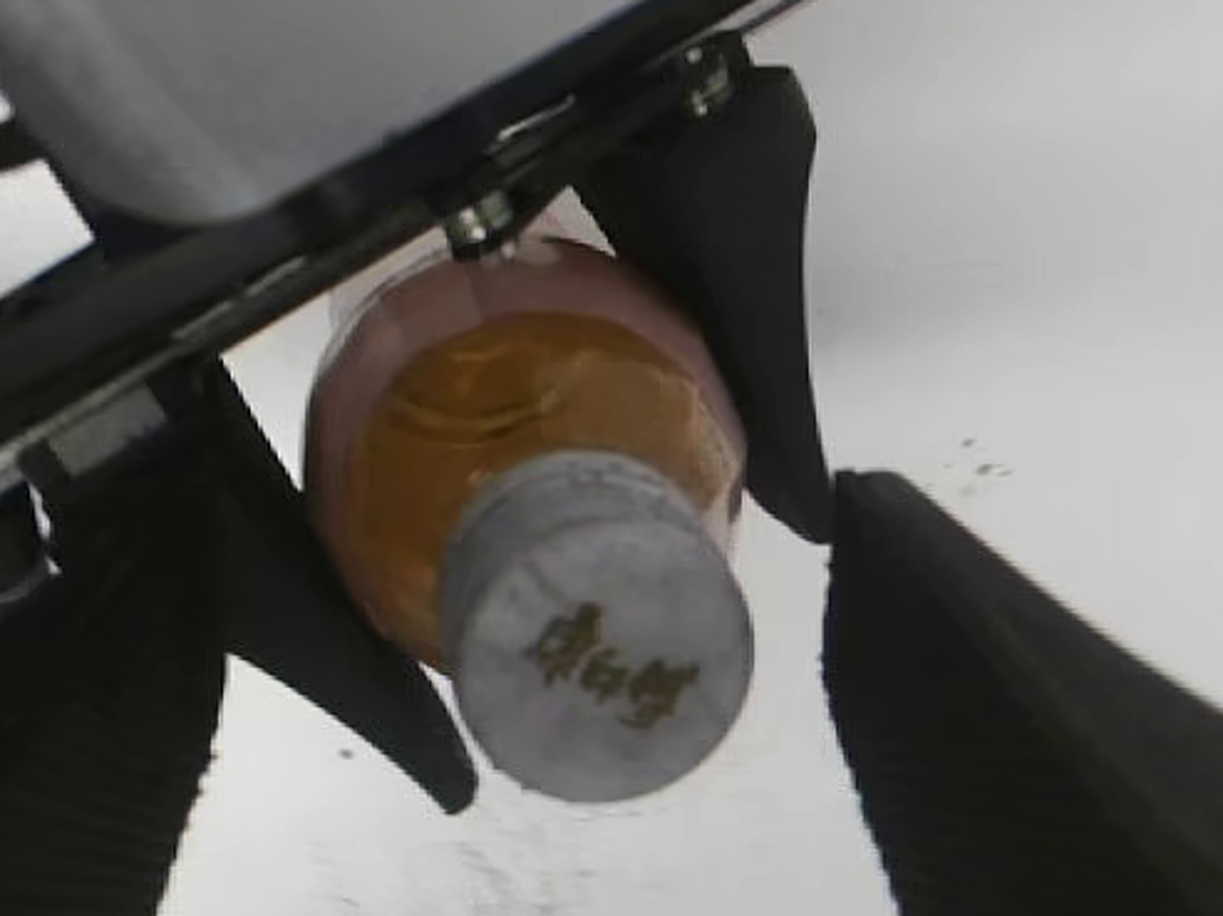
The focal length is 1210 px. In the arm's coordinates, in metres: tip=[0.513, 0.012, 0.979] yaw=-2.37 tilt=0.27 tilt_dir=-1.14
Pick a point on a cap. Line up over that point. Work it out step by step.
Cap: at (601, 624)
Going straight down, the gripper lands at: (535, 571)
Gap right in the image ≈ 0.004 m
Gap up in the image ≈ -0.001 m
Image right, in the arm's axes = (cos(yaw), sin(yaw)) = (cos(-2.37), sin(-2.37)) = (-0.717, -0.697)
Image up, in the arm's axes = (-sin(yaw), cos(yaw)) = (0.697, -0.717)
Move = gap right · image right + gap up · image up = 0.004 · (-0.717, -0.697) + (-0.001) · (0.697, -0.717) = (-0.004, -0.002) m
Target = tip + move = (0.513, 0.012) + (-0.004, -0.002) = (0.509, 0.010) m
Distance to move = √((-0.004)² + (-0.002)²) = 0.004 m
Already lined up (within 0.02 m)? 0.004 < 0.02, so yes
